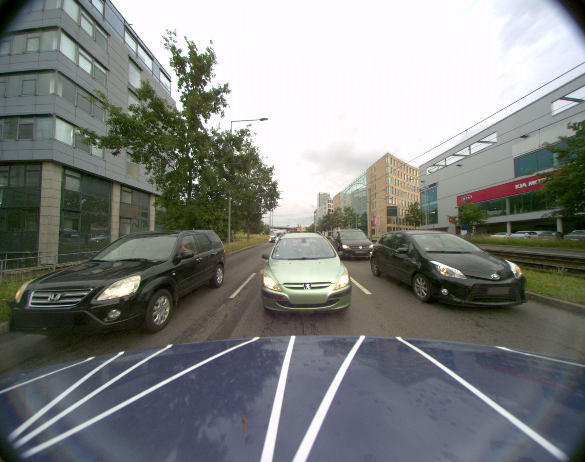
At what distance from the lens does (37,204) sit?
50.1 feet

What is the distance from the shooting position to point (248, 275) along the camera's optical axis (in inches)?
322

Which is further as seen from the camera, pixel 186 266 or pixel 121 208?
pixel 121 208

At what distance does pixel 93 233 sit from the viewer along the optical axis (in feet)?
60.0

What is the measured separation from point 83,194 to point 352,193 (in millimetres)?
29127

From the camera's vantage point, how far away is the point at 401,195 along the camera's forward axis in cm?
7451

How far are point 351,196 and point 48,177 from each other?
101 feet

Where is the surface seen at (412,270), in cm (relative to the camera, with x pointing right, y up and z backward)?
(264, -83, -457)

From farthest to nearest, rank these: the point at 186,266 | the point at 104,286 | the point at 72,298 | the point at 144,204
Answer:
1. the point at 144,204
2. the point at 186,266
3. the point at 104,286
4. the point at 72,298

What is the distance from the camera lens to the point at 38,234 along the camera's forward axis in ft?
49.8

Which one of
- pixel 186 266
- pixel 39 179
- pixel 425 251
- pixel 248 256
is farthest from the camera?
pixel 39 179

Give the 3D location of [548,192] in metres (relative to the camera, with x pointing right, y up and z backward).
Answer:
(21.42, 3.39, -17.27)

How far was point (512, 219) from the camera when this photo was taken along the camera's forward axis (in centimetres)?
3210

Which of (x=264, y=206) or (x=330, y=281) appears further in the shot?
(x=264, y=206)

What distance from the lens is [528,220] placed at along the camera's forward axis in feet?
109

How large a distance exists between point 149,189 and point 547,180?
3947 cm

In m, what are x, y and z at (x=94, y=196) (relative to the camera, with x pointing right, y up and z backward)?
(-17.89, 3.32, -18.44)

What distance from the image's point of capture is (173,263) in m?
4.69

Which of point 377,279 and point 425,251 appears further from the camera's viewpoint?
point 377,279

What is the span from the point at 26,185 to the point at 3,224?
4.01 meters

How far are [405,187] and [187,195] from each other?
264 ft

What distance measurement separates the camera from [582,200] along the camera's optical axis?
16.9 meters

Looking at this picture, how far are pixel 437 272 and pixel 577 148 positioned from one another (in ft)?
88.8
